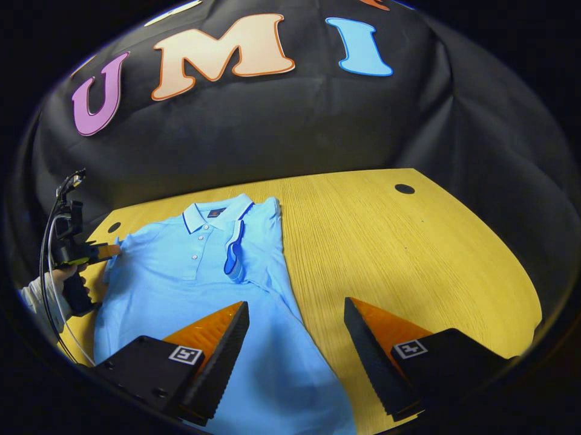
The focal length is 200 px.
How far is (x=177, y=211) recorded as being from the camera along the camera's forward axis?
45.6cm

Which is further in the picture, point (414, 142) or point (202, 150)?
point (414, 142)

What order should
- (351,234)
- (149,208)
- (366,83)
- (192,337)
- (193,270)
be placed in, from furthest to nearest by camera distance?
(149,208) → (366,83) → (351,234) → (193,270) → (192,337)

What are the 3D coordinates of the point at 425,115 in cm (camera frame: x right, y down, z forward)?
(43.9, -38.7, 43.3)

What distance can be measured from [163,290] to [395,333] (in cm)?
31.8

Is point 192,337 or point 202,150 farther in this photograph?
point 202,150

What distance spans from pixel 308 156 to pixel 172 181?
40.8 cm

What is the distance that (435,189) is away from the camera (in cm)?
42.4

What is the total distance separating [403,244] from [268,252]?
8.93 inches

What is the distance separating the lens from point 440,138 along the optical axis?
19.12 inches

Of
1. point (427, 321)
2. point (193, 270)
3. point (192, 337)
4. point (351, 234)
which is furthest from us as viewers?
point (351, 234)

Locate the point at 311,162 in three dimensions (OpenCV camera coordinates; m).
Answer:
(0.058, -0.175, 0.517)

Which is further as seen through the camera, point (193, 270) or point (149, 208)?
point (149, 208)

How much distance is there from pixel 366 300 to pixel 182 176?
557 millimetres

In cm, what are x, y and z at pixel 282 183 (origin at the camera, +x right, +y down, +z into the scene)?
(-2.1, -10.6, 52.1)

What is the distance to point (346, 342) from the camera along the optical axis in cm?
17.0

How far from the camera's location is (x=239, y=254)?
0.289 metres

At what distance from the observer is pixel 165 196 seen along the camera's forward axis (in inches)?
20.65

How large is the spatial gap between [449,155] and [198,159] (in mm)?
882

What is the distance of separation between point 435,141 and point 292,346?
0.774m

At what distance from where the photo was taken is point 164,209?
1.553ft

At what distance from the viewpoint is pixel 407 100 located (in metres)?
0.397

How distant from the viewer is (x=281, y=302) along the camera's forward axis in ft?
0.722
